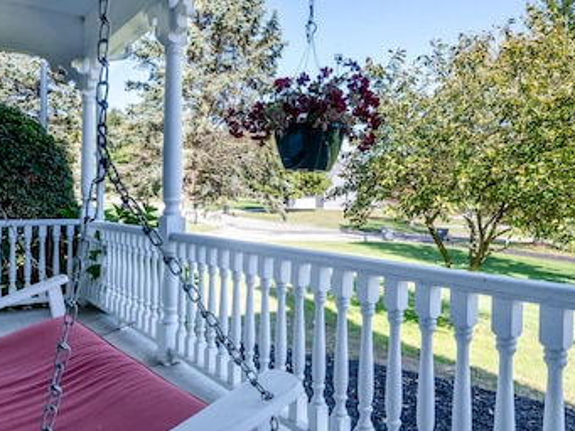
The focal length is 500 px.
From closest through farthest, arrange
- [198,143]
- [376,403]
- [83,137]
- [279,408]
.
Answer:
[279,408], [376,403], [83,137], [198,143]

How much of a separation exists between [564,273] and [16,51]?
7.68m

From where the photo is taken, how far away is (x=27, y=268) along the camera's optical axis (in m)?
4.43

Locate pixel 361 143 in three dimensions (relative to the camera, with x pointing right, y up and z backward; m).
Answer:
(0.35, 0.35, -2.44)

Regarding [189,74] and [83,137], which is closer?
[83,137]

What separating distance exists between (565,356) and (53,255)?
14.4ft

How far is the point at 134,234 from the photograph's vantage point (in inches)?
145

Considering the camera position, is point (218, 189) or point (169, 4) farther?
point (218, 189)

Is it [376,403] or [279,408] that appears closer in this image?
[279,408]

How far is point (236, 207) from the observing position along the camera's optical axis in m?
11.8

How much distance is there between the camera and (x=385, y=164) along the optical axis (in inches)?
211

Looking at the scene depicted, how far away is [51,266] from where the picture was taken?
4.72m

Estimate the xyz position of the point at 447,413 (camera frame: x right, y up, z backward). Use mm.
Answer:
(928, -1155, -3101)

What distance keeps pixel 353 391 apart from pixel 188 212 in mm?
8767

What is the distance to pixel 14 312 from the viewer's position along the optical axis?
438 centimetres

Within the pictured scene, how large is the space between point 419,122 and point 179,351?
357 centimetres

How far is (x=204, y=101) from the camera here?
37.9 ft

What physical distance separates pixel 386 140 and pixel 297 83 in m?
3.45

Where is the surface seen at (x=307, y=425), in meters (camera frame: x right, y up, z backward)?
(0.08, -0.88, -2.18)

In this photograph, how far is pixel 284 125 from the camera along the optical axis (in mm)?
2245

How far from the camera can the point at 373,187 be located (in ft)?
18.1

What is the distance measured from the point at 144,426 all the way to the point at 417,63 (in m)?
5.38

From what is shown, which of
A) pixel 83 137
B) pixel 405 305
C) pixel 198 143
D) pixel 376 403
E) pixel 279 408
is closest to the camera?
pixel 279 408
